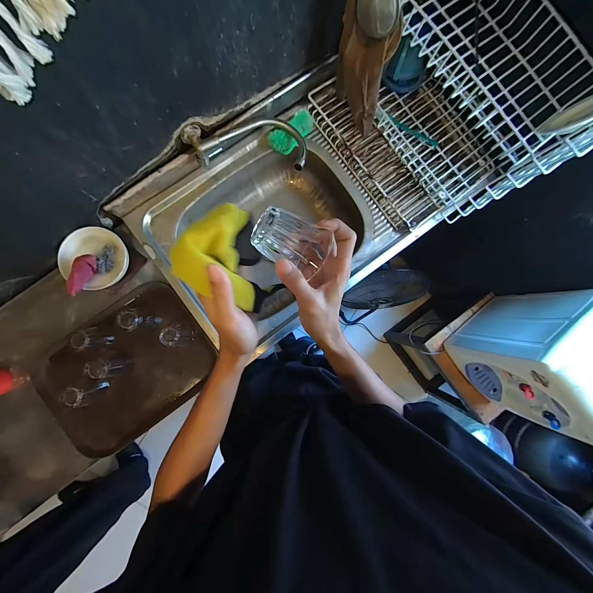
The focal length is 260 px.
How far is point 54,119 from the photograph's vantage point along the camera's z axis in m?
0.392

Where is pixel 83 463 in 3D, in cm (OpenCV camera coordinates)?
(-52.0, 40.6, 63.0)

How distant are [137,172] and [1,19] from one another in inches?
13.54

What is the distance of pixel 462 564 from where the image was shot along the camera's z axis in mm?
166

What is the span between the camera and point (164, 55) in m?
0.416

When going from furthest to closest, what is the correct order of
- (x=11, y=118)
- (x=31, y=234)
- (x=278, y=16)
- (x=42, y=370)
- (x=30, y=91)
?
(x=42, y=370) > (x=31, y=234) > (x=278, y=16) > (x=11, y=118) > (x=30, y=91)

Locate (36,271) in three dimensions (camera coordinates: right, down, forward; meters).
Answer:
(-0.624, -0.060, 0.621)

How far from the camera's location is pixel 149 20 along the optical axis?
0.363 m

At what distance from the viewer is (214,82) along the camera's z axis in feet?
1.694

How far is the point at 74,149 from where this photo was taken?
1.471 feet

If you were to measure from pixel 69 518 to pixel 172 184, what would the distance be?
4.372 ft

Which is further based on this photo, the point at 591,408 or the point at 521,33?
the point at 591,408

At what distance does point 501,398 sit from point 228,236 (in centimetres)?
115.1

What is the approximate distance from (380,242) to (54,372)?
0.901 meters

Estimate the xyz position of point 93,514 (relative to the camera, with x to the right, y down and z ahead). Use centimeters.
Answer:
(-82.5, 88.2, 104.9)

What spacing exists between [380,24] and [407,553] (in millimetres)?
745

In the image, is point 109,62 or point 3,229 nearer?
point 109,62

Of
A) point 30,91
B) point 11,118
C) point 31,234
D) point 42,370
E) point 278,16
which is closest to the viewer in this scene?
point 30,91

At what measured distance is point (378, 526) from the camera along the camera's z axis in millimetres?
197

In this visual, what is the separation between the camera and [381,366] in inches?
59.63

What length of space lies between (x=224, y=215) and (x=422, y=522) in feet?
0.967

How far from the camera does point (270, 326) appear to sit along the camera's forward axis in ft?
2.230

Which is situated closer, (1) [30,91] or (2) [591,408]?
(1) [30,91]
